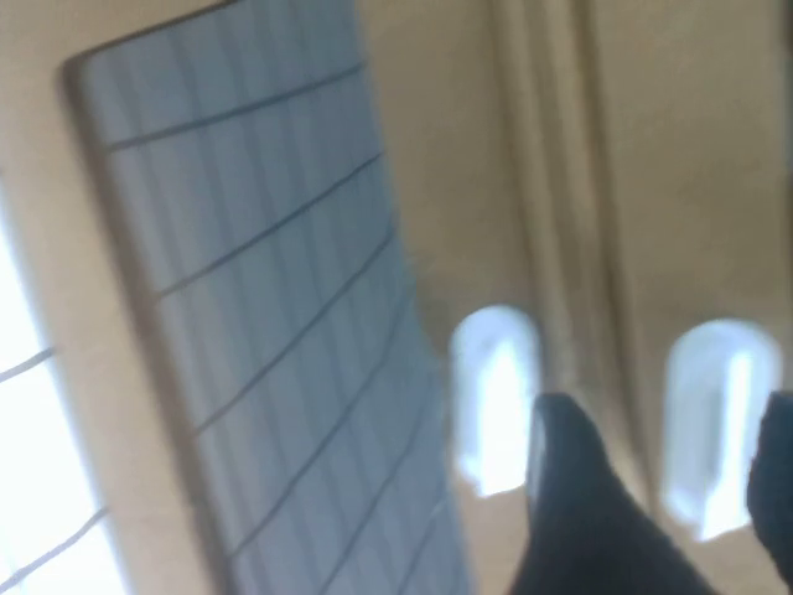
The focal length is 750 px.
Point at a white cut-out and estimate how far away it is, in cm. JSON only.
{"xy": [493, 343], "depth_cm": 14.8}
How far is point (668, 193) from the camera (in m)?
0.133
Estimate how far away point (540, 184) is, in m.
0.140
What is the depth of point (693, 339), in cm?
13.6
